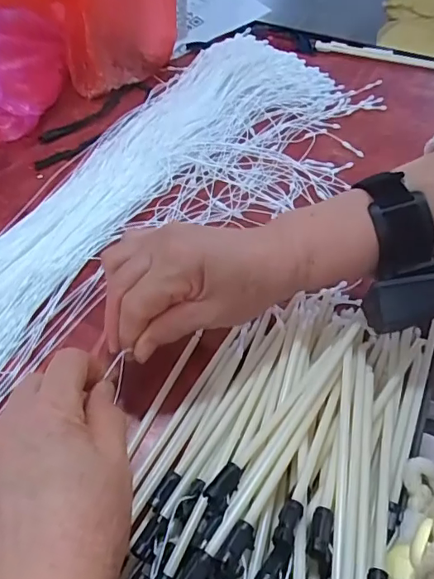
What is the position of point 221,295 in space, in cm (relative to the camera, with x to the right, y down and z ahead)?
(0.3, 0.4, 30.2)

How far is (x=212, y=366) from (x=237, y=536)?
0.134 m

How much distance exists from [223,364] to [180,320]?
0.243ft

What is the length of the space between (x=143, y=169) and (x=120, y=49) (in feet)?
0.742

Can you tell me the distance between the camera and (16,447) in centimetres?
22.1

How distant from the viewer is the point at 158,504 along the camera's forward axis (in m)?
0.288

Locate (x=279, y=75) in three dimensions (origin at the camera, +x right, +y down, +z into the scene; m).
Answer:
(0.078, -0.266, 0.615)

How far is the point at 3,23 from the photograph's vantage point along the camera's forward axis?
1.991 feet

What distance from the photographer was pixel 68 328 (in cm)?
39.0

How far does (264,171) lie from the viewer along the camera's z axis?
1.691 feet

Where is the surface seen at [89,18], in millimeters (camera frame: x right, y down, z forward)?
(-152, -324, 581)

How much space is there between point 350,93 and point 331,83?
0.030 metres

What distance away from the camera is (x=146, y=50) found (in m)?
0.646

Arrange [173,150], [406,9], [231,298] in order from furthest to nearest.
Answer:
[406,9] > [173,150] > [231,298]

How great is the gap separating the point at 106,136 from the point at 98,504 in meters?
0.433

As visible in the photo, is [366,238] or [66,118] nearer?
[366,238]

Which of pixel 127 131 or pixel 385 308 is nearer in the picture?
pixel 385 308

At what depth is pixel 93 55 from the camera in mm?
597

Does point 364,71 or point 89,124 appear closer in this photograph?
point 89,124

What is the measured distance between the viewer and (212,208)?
0.482 m

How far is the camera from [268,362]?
35.3 centimetres

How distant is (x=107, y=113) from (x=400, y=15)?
189.9 cm

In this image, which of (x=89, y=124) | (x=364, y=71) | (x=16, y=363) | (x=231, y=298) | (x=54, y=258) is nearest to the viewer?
(x=231, y=298)
